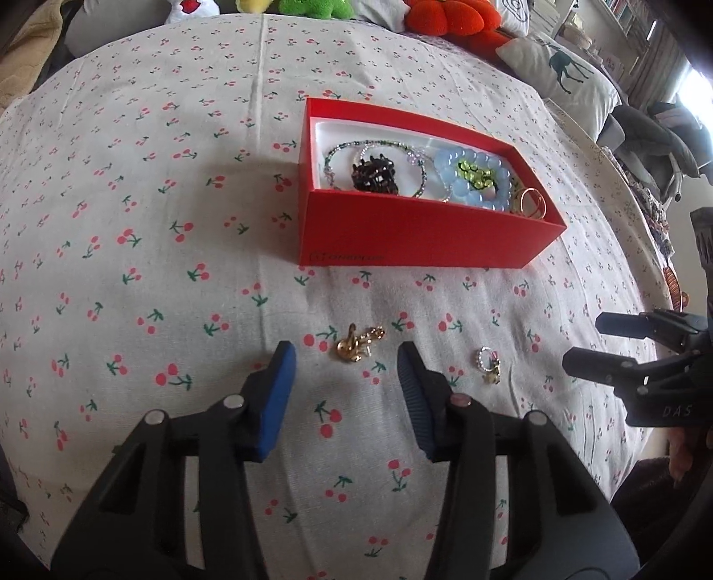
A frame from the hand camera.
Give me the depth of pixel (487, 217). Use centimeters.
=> 12.6 centimeters
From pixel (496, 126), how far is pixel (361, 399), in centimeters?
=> 40.9 centimeters
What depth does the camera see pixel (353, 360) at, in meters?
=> 0.130 meters
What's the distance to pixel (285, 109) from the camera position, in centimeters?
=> 20.3 centimeters
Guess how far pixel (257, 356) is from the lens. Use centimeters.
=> 11.9 centimeters
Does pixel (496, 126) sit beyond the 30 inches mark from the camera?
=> no
